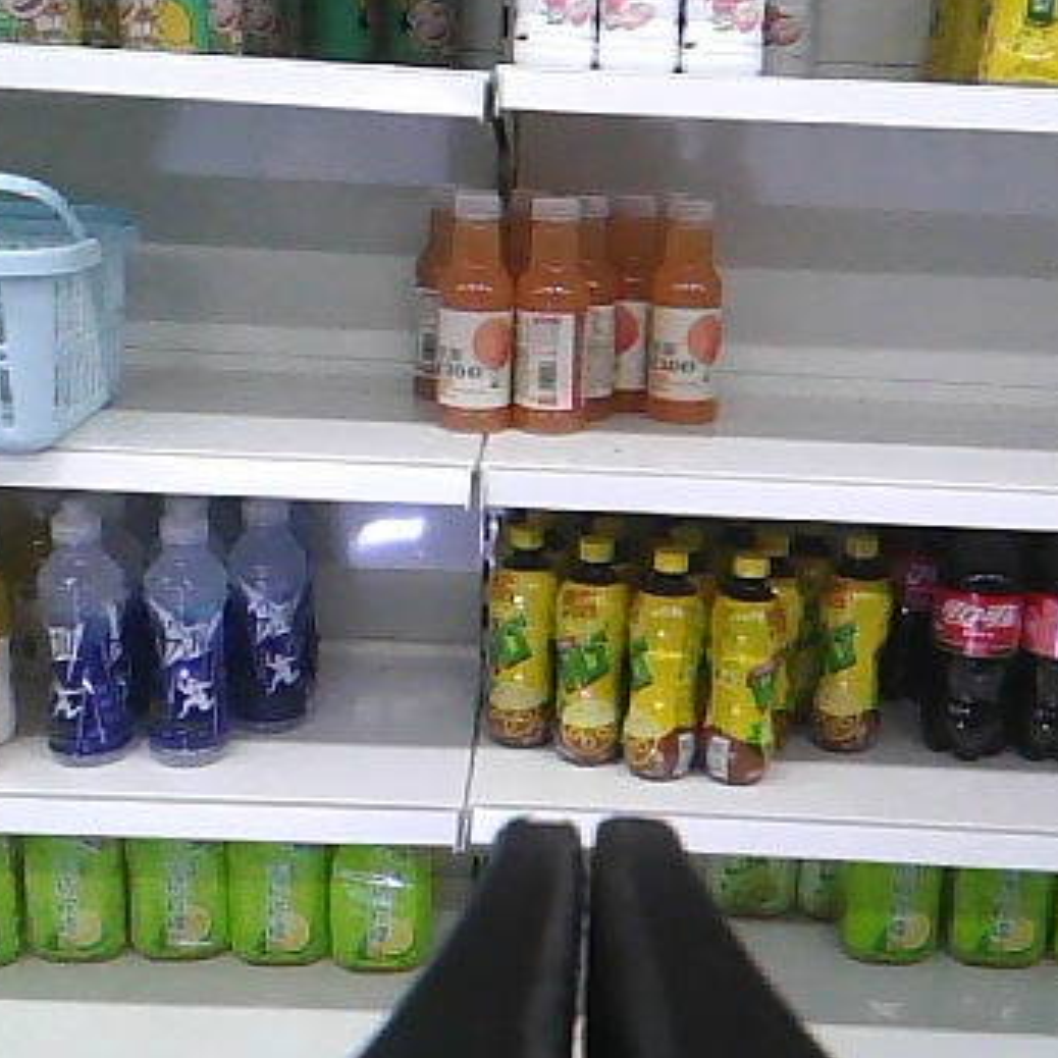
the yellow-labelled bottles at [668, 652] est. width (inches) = 2.6
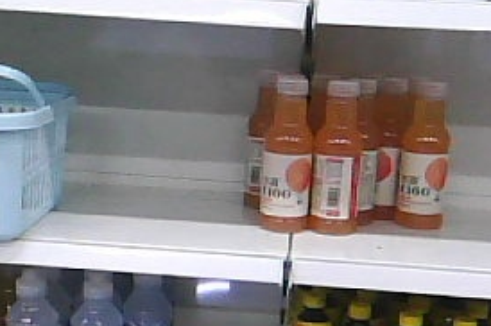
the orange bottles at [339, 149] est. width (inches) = 2.3
